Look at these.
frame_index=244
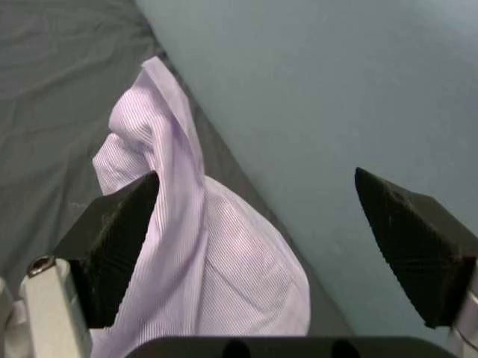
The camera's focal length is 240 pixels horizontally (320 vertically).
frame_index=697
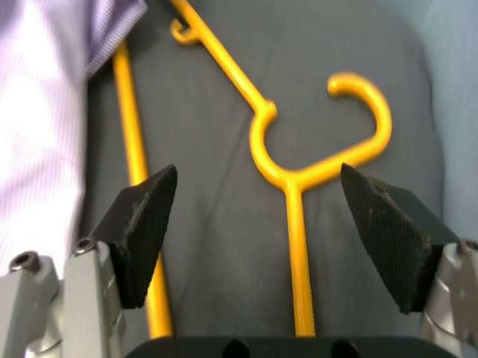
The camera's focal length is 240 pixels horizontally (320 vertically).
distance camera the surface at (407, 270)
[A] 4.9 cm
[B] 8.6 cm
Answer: [B]
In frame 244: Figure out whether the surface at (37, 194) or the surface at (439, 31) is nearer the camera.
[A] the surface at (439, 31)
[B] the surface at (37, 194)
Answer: [A]
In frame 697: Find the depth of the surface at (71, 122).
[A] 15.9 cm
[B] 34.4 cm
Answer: [A]
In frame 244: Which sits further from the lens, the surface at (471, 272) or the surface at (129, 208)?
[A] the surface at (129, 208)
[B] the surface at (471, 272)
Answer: [A]
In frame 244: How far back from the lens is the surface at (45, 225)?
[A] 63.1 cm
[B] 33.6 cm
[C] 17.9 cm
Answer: [B]
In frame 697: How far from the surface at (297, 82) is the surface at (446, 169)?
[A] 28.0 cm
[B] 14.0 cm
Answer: [B]
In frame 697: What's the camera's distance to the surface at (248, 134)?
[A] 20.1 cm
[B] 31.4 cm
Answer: [A]
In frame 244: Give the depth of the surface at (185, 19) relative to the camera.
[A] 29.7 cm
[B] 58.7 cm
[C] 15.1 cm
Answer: [B]
